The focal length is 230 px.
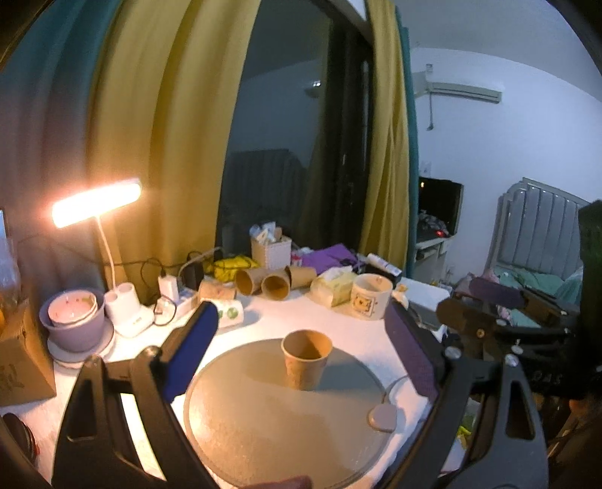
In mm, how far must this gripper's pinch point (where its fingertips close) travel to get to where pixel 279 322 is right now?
399

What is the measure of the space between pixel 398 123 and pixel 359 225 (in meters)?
0.675

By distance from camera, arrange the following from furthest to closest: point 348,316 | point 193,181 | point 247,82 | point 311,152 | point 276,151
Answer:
point 311,152 → point 276,151 → point 247,82 → point 348,316 → point 193,181

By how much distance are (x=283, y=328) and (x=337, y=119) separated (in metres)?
1.174

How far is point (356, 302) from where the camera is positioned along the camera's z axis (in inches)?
20.59

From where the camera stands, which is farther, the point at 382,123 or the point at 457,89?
the point at 457,89

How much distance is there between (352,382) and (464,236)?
214.0 cm

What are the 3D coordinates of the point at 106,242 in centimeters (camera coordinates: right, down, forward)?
(-35.3, -0.2, 31.3)

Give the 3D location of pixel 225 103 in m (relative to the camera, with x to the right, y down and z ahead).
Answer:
(-0.174, -0.331, 0.452)

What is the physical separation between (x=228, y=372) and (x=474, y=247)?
2.324 m

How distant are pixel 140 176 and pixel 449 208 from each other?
6.666 feet

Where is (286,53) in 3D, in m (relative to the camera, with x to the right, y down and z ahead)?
(-0.065, -0.935, 0.847)

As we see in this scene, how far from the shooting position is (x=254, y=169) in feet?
2.874

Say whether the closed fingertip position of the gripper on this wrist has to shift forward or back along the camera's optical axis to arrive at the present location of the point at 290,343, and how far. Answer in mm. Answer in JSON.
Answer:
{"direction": "forward", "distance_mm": 203}

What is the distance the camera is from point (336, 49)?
1.047 meters

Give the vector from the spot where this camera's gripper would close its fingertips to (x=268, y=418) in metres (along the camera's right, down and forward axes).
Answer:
(-0.044, 0.213, 0.126)

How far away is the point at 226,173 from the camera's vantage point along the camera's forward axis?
29.66 inches

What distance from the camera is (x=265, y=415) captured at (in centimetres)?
26.1

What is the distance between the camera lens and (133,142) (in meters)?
0.354

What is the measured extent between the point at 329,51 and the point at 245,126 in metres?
0.923

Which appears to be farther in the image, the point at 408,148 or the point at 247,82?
the point at 408,148

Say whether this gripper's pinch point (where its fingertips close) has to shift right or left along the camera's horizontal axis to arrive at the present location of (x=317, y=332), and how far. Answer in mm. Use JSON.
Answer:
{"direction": "right", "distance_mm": 28}

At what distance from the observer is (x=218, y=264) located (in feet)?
2.054

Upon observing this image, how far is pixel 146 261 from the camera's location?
1.440ft

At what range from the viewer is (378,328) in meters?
0.488

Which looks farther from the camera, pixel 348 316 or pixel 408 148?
pixel 408 148

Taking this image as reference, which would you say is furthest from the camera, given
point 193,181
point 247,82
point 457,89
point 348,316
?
point 457,89
